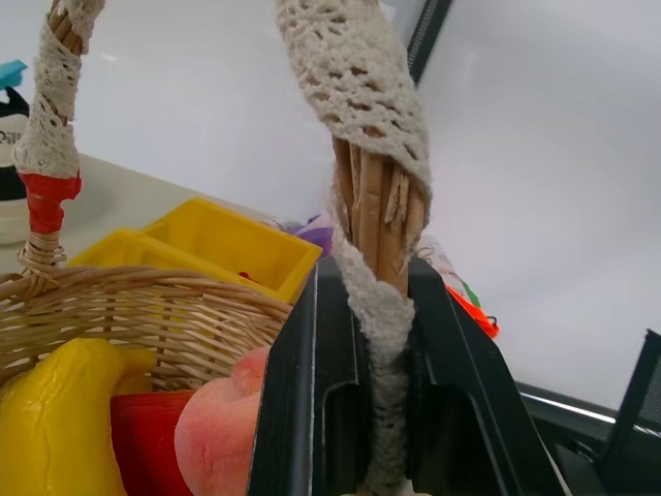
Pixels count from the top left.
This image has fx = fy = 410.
Taking 0.1 meters as the threshold, is the spot at (166, 278) beyond it from the camera? Reply YES or NO.
YES.

What is the distance between the camera and the spot at (205, 303)?
~0.236 meters.

The spot at (139, 250) or the spot at (419, 324): which one is farther away from the camera?
The spot at (139, 250).

